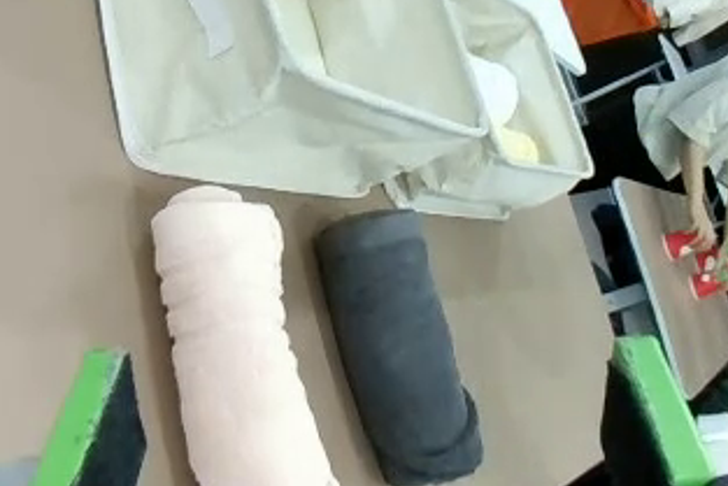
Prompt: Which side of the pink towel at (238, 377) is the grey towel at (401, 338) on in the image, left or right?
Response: Right.

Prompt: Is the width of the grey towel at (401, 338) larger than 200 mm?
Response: No.

